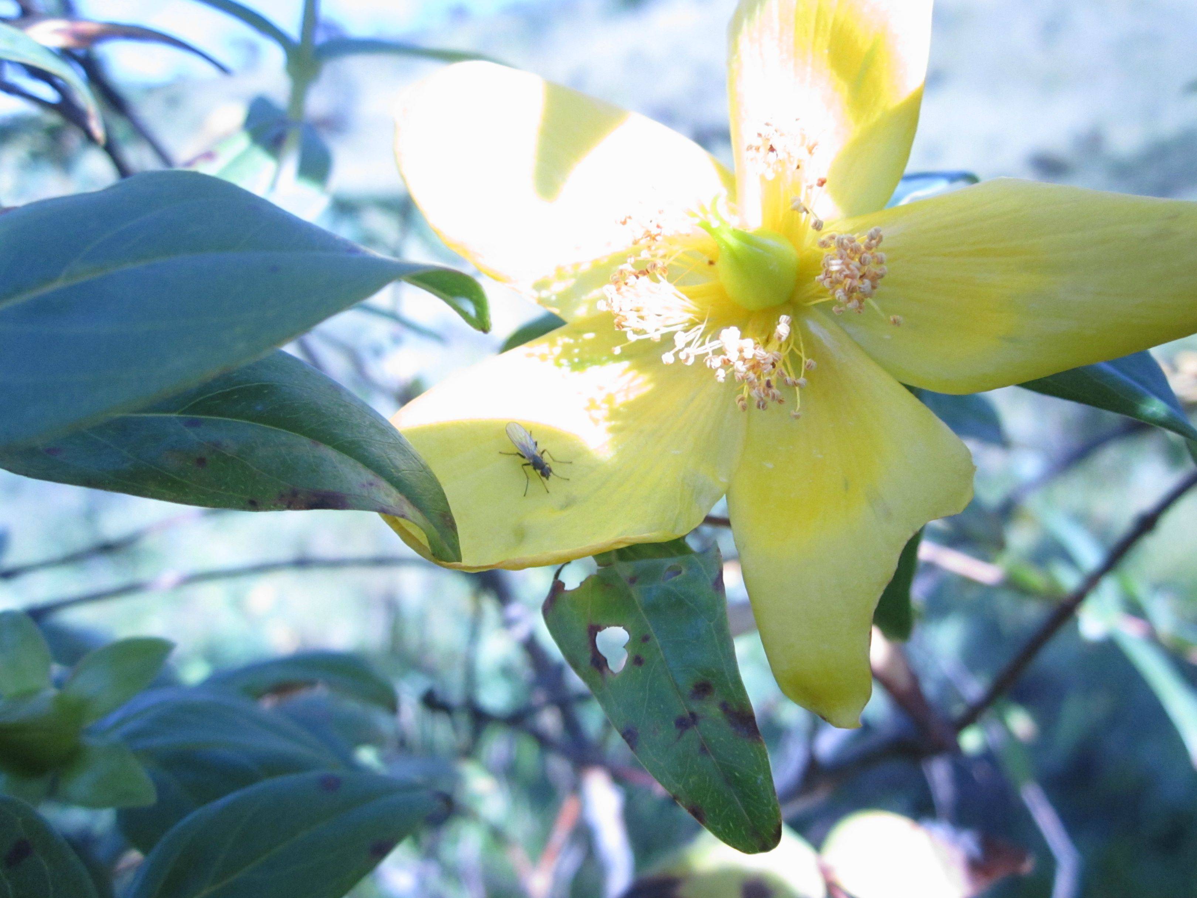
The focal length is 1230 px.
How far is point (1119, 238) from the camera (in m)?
0.089
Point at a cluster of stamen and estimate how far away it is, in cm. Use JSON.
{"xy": [691, 328], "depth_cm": 11.8}
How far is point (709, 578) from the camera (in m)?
0.092
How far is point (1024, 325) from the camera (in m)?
0.093
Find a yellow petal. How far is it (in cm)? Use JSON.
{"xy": [836, 517], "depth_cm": 9.7}
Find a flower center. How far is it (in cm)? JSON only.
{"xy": [754, 265], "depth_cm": 11.0}
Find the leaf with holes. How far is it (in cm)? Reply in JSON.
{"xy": [674, 685], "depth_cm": 8.9}
